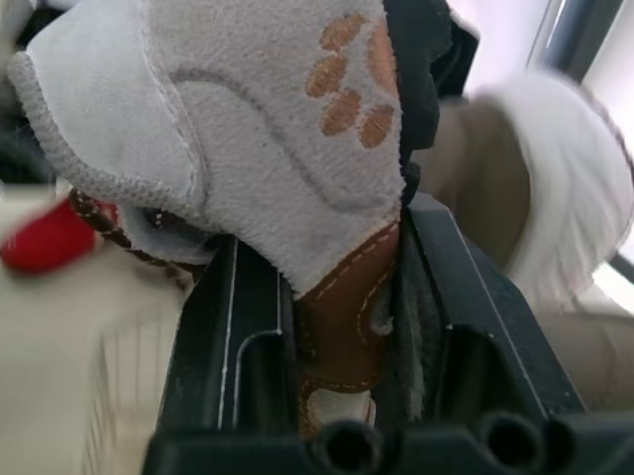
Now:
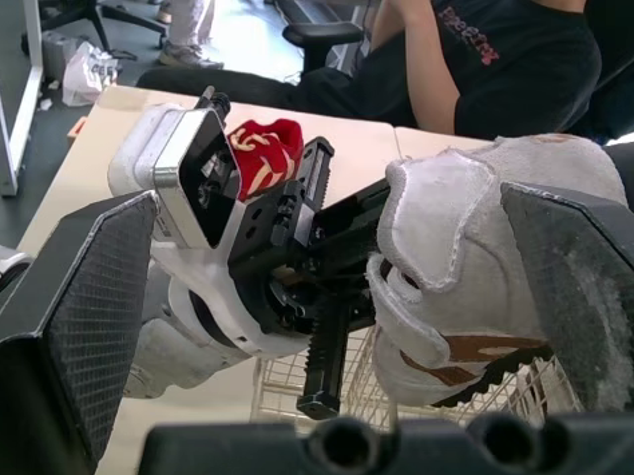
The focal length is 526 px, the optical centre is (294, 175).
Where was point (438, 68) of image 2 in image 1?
hidden
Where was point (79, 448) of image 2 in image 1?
on the gripper
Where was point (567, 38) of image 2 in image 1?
hidden
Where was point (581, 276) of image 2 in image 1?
on the gripper
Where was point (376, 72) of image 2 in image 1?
hidden
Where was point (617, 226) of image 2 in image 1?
on the gripper
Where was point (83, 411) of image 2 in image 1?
on the gripper
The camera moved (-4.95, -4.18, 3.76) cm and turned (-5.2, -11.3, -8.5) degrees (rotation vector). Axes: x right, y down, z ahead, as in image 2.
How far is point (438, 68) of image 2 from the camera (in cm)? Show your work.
In image 1: hidden, so can't triangulate
Depth ~ 91.1 cm
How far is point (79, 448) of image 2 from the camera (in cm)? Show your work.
In image 1: it moves with the camera, so can't triangulate
Depth ~ 7.0 cm
